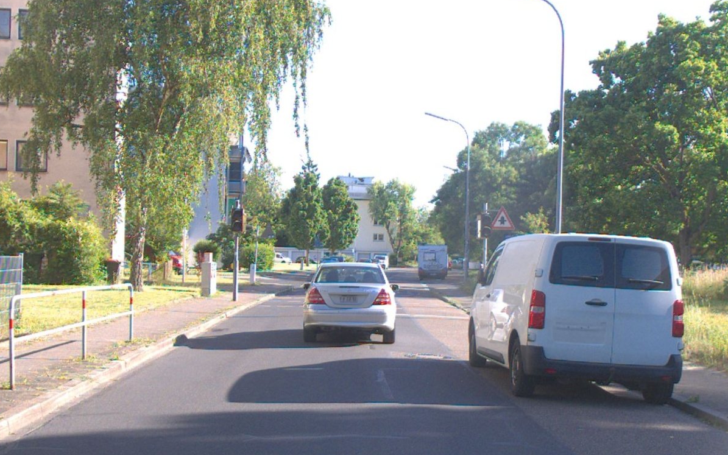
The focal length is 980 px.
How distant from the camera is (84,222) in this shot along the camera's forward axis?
4379cm

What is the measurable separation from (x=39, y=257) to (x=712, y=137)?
29735 millimetres

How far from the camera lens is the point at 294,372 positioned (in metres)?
13.2

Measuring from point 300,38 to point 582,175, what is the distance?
24.7 metres

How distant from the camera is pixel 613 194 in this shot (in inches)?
1811

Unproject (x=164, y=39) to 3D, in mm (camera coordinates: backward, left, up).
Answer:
(-27379, 5528, 4973)

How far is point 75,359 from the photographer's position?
13.5m

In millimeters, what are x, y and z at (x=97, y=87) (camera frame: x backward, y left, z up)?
(-26568, 7204, 3598)

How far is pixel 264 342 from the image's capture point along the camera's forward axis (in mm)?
17921

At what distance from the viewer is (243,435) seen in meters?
8.58

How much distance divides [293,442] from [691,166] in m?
40.6

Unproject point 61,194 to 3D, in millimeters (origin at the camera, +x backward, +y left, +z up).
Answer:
(-38746, 11960, 1238)

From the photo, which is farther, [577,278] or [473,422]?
[577,278]

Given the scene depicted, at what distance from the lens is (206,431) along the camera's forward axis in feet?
28.2

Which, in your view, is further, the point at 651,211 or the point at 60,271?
the point at 651,211

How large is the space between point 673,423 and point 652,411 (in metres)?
0.78

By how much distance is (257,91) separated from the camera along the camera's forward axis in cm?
3354

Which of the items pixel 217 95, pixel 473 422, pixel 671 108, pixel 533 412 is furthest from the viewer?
pixel 671 108

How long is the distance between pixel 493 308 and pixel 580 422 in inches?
149

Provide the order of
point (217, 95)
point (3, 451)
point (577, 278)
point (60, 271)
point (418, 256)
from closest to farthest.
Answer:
point (3, 451)
point (577, 278)
point (217, 95)
point (60, 271)
point (418, 256)

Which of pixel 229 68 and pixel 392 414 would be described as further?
pixel 229 68

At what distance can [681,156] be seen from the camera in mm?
47170

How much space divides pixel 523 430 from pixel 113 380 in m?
5.87
